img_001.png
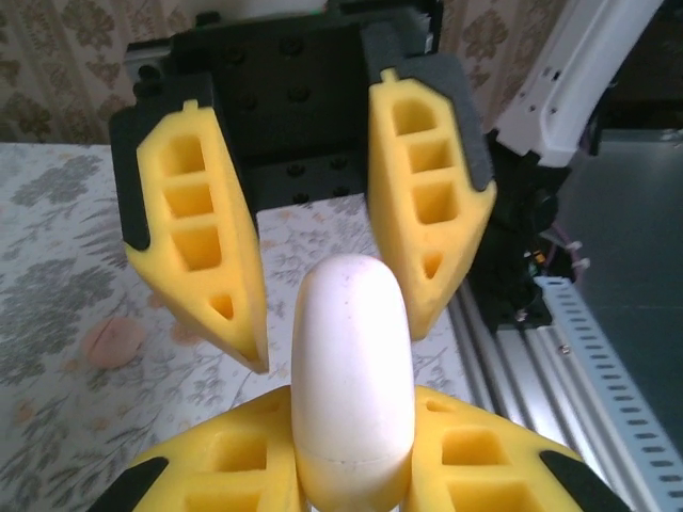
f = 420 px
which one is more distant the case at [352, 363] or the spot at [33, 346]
The spot at [33, 346], it's more distant.
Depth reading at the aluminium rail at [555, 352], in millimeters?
Somewhere near 400 mm.
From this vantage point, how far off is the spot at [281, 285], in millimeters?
About 446 mm.
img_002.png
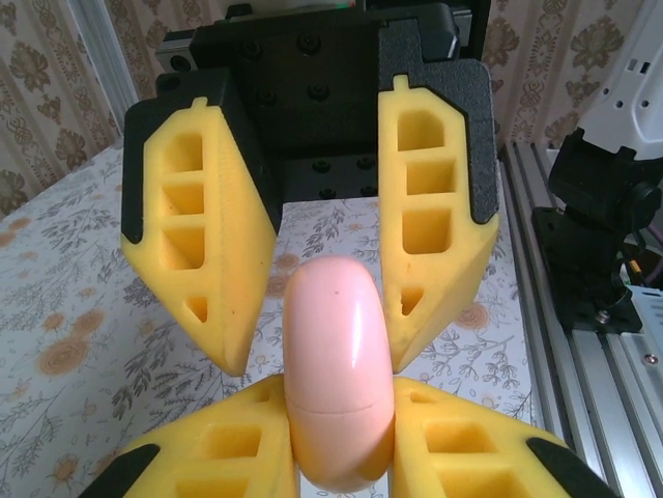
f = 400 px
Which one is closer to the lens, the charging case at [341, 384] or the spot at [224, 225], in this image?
Should be the charging case at [341, 384].
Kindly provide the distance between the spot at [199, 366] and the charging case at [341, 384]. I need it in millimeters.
It comes to 342 mm.
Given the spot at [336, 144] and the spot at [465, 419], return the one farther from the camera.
The spot at [336, 144] is further.
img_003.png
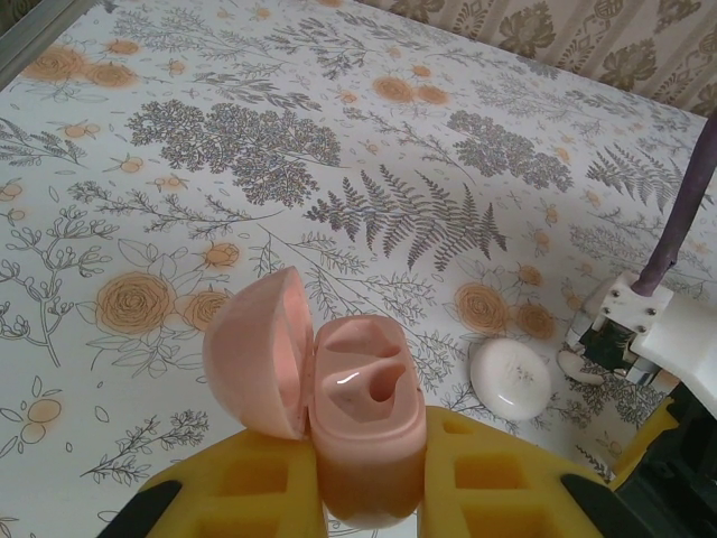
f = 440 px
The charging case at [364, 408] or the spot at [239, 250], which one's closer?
It looks like the charging case at [364, 408] is nearer.
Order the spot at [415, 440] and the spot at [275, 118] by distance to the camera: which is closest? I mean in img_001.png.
I'd say the spot at [415, 440].
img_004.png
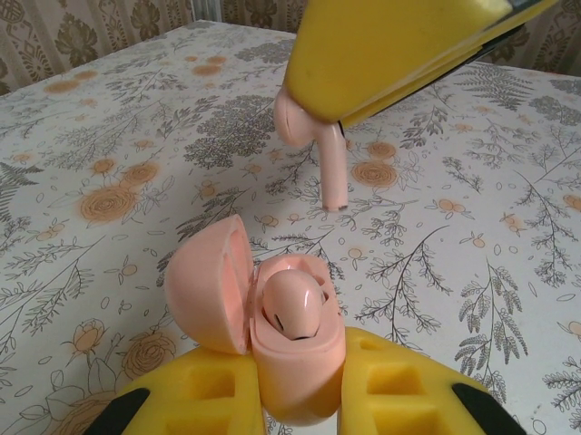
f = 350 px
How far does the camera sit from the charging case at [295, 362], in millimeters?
67 mm from the camera.
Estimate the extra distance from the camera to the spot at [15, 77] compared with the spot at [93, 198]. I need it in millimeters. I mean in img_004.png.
Roughly 163 mm farther from the camera.
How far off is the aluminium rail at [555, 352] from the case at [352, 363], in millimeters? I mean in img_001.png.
Looks like 403 mm.
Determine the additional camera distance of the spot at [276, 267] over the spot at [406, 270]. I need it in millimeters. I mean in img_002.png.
390 mm.
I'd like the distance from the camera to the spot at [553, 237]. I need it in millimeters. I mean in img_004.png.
Depth: 253 mm.
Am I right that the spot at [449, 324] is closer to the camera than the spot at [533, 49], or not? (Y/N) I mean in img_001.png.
Y
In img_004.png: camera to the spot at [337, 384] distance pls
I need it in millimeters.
The spot at [337, 384] sits about 70 mm away.
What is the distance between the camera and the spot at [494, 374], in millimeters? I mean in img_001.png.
Somewhere near 381 mm.
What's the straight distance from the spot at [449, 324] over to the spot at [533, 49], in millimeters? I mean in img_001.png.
About 471 mm apart.
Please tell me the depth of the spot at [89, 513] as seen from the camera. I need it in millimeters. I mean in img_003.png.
Around 185 mm.
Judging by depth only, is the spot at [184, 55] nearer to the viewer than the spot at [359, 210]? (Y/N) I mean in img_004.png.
N
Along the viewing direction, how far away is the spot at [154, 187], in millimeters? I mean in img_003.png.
Roughly 287 mm.
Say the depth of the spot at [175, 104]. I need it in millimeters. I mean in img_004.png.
I'd estimate 406 mm.
